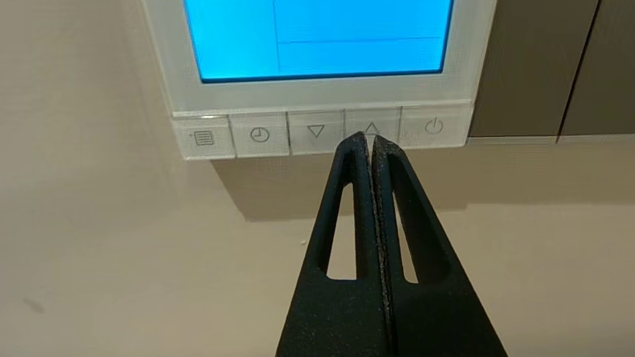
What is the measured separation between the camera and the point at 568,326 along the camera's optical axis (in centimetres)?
23.6

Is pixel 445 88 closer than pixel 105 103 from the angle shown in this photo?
Yes

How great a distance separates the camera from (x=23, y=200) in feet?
0.542

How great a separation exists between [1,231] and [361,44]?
15.8 centimetres

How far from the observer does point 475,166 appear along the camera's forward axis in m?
0.164

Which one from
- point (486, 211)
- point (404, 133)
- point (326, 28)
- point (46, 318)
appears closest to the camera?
point (326, 28)

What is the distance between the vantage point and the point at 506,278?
0.207 metres

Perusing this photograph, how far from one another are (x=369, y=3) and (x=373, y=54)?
0.013 metres

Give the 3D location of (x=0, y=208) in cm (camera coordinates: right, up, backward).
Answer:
(-11.8, -1.1, -16.7)

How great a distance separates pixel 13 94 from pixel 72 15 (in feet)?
0.118

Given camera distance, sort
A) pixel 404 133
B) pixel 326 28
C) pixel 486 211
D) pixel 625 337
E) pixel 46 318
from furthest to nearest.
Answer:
pixel 625 337
pixel 46 318
pixel 486 211
pixel 404 133
pixel 326 28

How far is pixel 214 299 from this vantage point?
0.206 metres

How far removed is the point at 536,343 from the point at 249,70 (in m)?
0.228

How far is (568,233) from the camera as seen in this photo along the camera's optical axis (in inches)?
7.46

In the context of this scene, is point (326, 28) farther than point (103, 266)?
No

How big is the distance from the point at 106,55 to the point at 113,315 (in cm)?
13.3

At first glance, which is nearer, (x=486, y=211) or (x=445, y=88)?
(x=445, y=88)

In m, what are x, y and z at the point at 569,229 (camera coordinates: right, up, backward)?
(0.111, -0.022, -0.188)

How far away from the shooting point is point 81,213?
6.70 inches

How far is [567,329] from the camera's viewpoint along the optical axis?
238 mm

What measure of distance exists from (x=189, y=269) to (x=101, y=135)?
0.072 metres

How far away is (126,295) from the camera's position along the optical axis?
20.2 cm

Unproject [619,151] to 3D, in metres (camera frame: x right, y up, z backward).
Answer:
(0.117, 0.010, -0.162)
